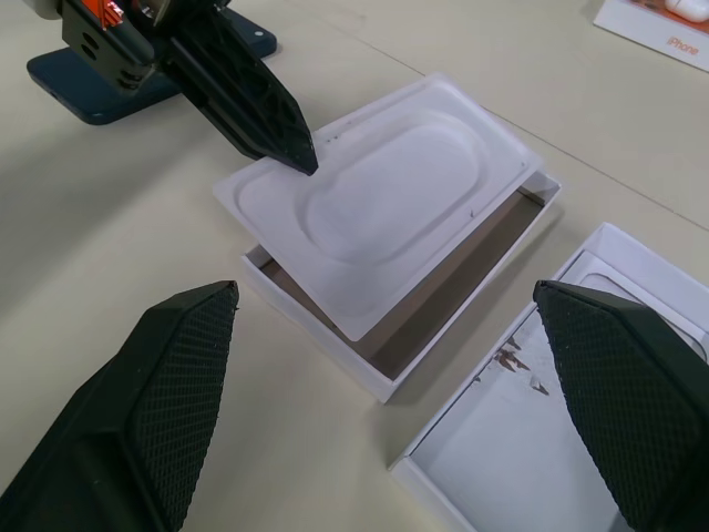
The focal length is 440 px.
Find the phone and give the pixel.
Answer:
(88, 94)

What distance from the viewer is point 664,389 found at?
61mm

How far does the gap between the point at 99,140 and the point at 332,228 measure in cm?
16.2

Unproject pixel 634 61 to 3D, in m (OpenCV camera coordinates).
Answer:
(0.258, -0.185, 0.394)

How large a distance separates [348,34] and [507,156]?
193mm

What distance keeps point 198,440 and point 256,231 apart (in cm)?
11.3

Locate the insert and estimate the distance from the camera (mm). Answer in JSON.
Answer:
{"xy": [377, 211], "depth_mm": 207}

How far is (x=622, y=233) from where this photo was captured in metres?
0.229

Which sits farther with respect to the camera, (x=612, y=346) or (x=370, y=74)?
(x=370, y=74)

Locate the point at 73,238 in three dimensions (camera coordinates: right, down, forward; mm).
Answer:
(-134, -13, 211)

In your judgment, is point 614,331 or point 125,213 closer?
point 614,331

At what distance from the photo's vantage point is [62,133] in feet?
0.837

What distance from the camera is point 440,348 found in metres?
0.195

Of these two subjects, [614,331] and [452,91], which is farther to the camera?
[452,91]

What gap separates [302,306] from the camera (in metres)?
0.186

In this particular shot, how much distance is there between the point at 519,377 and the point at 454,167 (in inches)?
4.36

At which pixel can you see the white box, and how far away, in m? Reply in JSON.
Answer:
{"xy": [331, 349], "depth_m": 0.187}

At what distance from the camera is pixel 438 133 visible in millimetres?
242

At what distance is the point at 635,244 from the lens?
0.739 ft

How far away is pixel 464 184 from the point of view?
0.228 metres
